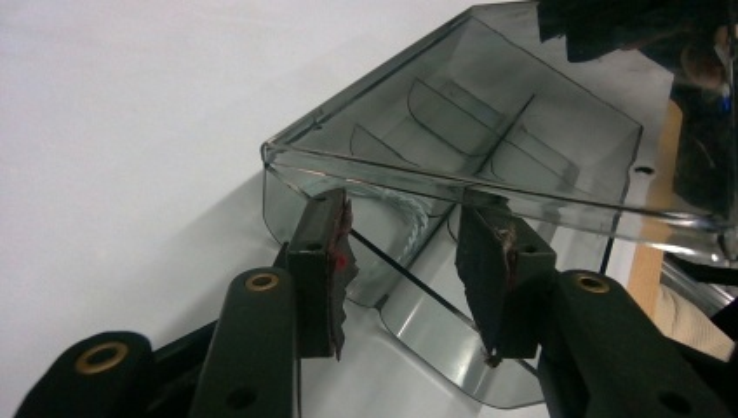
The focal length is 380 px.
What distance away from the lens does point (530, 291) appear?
75 millimetres

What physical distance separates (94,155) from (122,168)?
0.044 feet

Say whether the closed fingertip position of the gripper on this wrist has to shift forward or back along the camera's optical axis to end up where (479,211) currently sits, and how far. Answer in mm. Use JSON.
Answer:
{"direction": "back", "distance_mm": 23}

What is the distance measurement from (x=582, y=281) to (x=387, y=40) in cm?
25.2

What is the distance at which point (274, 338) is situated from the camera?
58mm

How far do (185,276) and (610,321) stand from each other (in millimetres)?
140

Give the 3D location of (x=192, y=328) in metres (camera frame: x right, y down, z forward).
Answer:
(-0.064, 0.043, 0.136)

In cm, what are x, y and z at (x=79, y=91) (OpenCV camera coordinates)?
(-14.0, -5.7, 18.1)

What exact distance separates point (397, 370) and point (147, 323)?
3.69 inches

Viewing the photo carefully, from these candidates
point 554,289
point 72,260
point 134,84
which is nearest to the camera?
point 554,289

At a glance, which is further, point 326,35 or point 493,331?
point 326,35

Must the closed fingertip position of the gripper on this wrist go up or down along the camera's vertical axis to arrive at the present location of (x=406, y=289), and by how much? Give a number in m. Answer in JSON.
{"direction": "down", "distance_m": 0.019}

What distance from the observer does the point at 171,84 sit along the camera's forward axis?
0.20 m

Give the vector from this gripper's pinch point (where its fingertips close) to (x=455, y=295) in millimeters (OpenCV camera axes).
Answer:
(29, 31, 57)

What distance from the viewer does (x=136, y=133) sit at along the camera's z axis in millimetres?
177

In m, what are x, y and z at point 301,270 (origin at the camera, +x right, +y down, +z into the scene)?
(-0.013, 0.012, 0.075)

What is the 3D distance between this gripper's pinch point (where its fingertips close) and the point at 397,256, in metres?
0.06

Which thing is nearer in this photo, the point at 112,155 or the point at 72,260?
the point at 72,260

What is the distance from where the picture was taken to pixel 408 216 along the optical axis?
7.44 inches

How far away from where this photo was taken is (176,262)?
0.486ft

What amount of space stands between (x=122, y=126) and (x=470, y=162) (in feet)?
0.60

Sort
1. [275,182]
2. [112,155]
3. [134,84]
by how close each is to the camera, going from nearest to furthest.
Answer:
[275,182]
[112,155]
[134,84]

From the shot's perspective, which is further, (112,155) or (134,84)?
(134,84)

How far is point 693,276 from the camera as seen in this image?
1275mm

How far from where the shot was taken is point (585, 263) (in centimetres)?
20.0

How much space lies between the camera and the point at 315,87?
22.8 cm

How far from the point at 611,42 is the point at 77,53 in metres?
0.28
